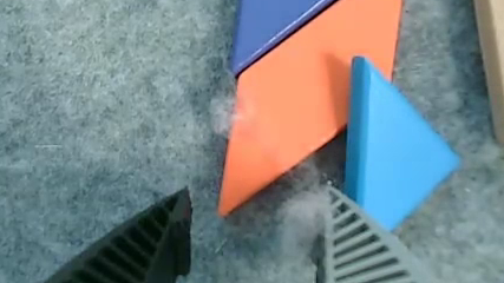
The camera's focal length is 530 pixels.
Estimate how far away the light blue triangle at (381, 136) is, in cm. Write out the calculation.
True span ≈ 2.0 cm
Opposite edges: (345, 173), (412, 106)
Apparent span = √((412 - 345)² + (173 - 106)²) = 95 px
Distance from the camera = focal length × true span / apparent span = 530 × 2.0 / 95 = 11.2 cm
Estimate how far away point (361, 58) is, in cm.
11.3
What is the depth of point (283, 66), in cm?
12.6
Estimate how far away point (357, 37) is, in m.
0.124
